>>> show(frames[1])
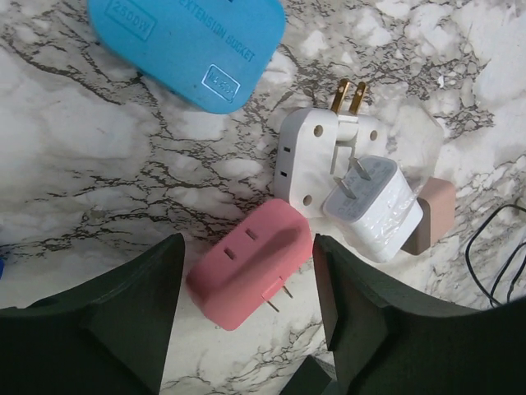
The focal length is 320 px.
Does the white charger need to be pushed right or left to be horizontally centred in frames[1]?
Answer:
Left
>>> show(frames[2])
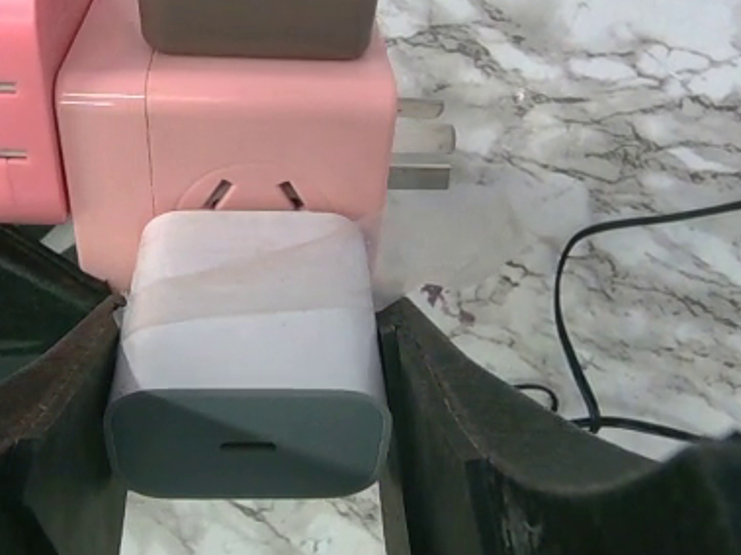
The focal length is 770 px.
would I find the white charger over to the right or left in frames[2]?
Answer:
Left
